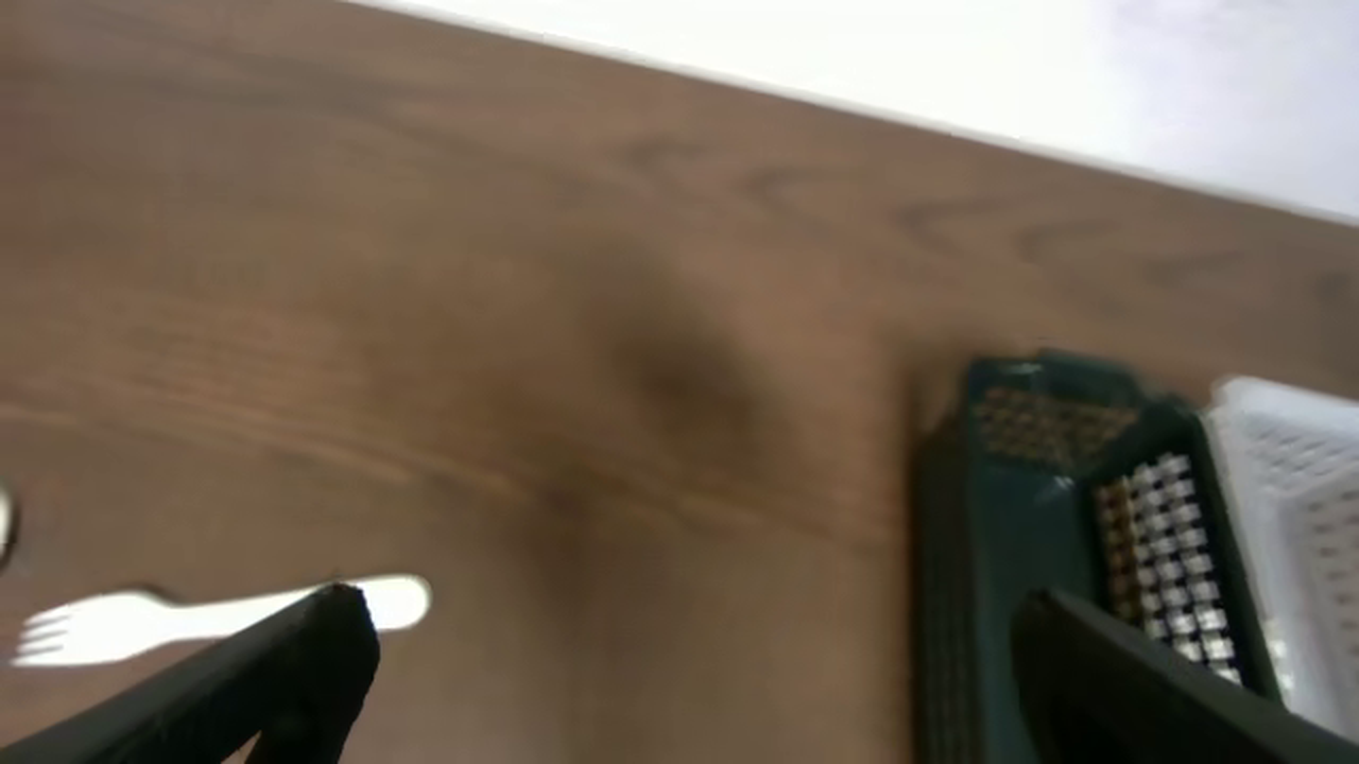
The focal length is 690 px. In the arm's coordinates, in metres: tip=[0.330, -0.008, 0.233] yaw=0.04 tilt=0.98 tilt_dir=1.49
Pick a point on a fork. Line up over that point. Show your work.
Fork: pixel (111, 627)
Spot straight below the gripper: (582, 721)
Gap right in the picture ≈ -0.202 m
Gap up in the picture ≈ 0.032 m
Picture right, in the arm's axes = (cos(yaw), sin(yaw)) = (cos(0.04), sin(0.04)) = (0.999, 0.040)
Picture up, in the arm's axes = (-sin(yaw), cos(yaw)) = (-0.040, 0.999)
Move = gap right · picture right + gap up · picture up = -0.202 · (0.999, 0.040) + 0.032 · (-0.040, 0.999) = (-0.203, 0.024) m
New position = tip + move = (0.330, -0.008) + (-0.203, 0.024) = (0.127, 0.016) m
Distance to move = √((-0.203)² + 0.024²) = 0.204 m
Lined up already (within 0.02 m)? 0.204 ≥ 0.02, so no
